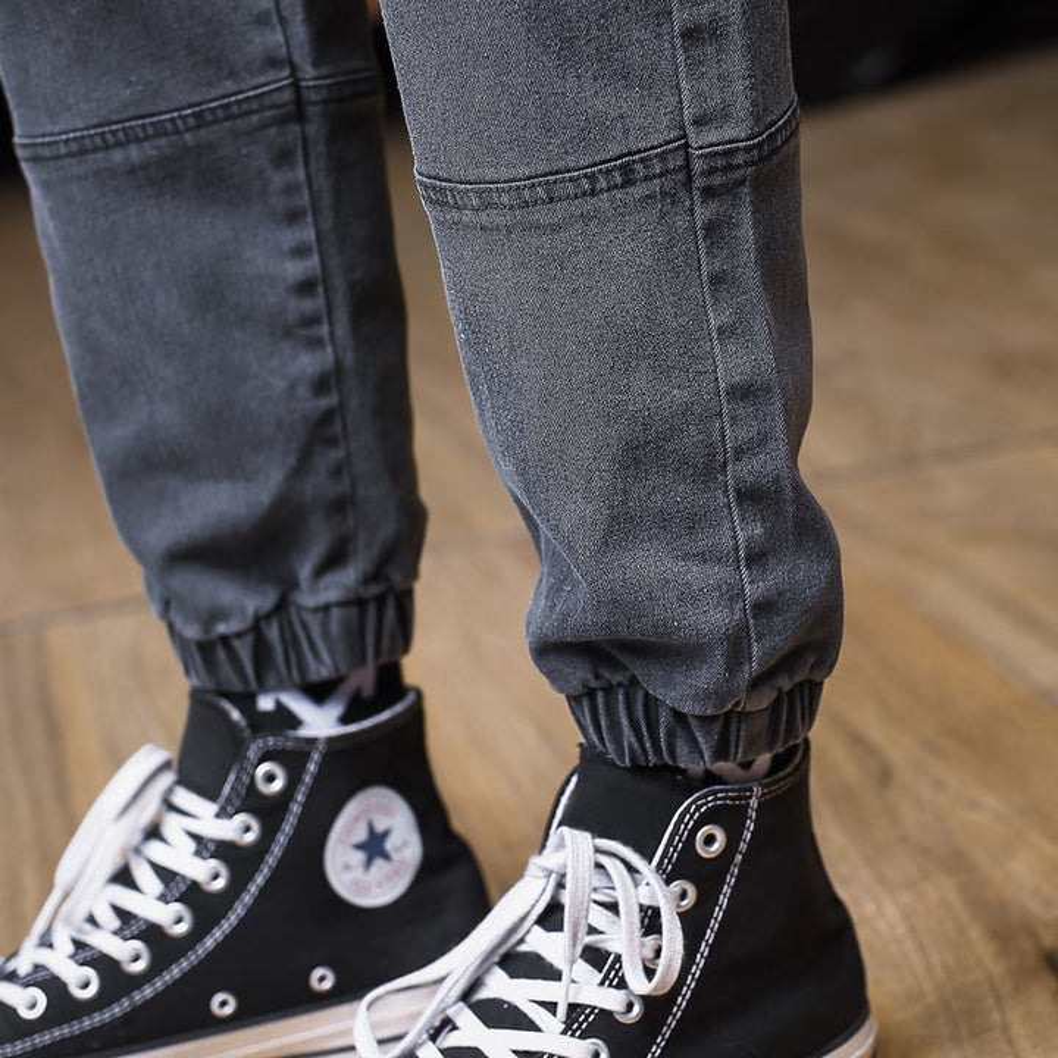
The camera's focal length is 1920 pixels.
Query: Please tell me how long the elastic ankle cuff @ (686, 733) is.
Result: Around 0.095 meters
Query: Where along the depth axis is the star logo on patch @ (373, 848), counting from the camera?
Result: Around 0.929 meters
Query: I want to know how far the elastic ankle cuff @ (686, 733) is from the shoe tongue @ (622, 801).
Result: Around 0.049 meters
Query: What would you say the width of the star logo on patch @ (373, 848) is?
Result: Around 0.059 meters
